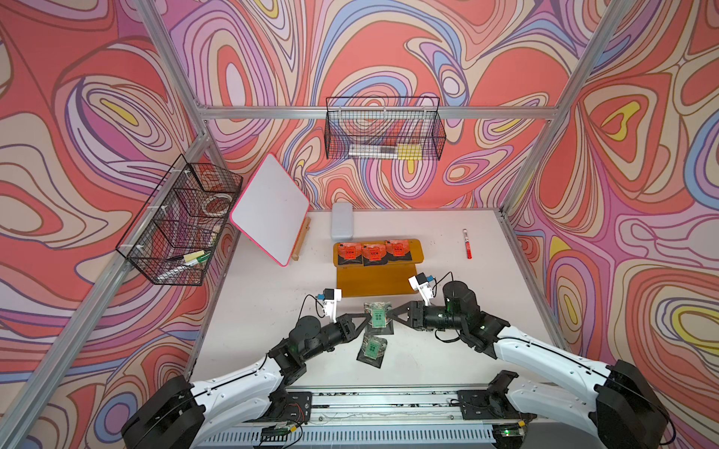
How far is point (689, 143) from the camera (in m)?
0.56
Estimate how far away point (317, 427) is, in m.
0.72
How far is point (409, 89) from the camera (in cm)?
88.5
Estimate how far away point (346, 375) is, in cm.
81.2
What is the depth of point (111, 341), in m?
0.61
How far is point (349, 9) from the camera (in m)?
0.73
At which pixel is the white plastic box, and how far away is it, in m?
(342, 216), 1.183 m
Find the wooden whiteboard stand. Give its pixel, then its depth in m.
(299, 243), 1.050 m
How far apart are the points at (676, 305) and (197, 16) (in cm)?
133.1
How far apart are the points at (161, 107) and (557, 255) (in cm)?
131.0
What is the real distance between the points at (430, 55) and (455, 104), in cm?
17.9
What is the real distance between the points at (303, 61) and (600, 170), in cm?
90.4
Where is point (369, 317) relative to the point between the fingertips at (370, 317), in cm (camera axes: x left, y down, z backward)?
0.3, 0.0, 0.6
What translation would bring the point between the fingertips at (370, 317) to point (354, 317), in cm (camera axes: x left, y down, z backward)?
4.3, -0.6, 2.8
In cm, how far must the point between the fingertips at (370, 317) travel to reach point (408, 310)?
11.5
